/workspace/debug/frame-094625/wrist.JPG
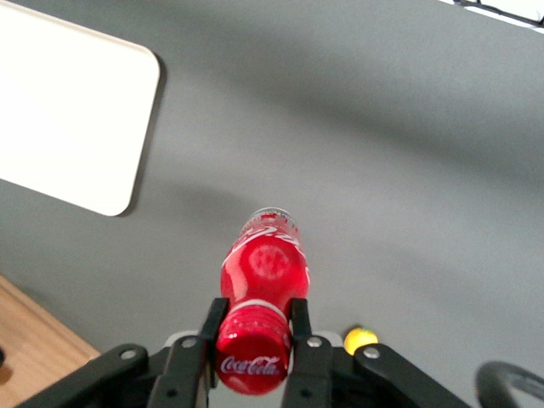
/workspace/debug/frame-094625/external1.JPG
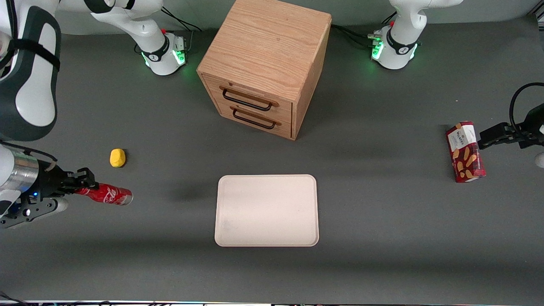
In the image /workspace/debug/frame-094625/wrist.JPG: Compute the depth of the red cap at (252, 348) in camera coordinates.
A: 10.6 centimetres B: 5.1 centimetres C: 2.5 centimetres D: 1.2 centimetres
A: 10.6 centimetres
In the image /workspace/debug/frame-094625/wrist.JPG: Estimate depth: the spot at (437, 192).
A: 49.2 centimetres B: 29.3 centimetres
A: 49.2 centimetres
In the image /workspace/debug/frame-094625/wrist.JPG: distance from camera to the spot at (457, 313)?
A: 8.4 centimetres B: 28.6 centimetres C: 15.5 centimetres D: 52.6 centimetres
D: 52.6 centimetres
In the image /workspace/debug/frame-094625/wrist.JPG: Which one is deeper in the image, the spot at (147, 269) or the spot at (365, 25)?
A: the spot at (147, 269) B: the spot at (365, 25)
A: the spot at (147, 269)
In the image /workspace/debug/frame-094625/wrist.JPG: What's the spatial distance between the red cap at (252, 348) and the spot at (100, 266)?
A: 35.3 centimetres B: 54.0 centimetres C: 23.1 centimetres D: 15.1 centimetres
B: 54.0 centimetres
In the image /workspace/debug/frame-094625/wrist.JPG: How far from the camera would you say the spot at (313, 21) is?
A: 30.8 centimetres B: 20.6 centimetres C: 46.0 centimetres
C: 46.0 centimetres
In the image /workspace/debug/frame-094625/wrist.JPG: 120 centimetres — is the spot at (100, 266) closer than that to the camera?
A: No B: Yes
B: Yes
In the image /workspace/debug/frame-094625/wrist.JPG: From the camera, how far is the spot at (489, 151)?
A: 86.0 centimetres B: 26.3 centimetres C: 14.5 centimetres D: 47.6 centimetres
D: 47.6 centimetres
